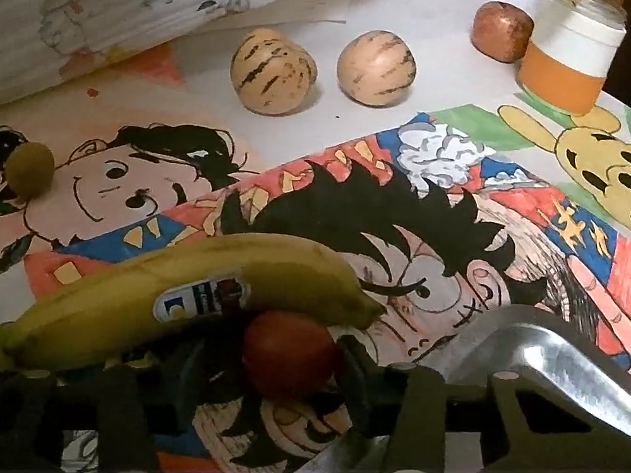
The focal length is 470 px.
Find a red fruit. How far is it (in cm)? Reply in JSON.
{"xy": [289, 352], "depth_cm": 14.7}
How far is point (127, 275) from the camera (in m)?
0.153
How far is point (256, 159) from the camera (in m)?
0.256
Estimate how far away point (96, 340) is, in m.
0.146
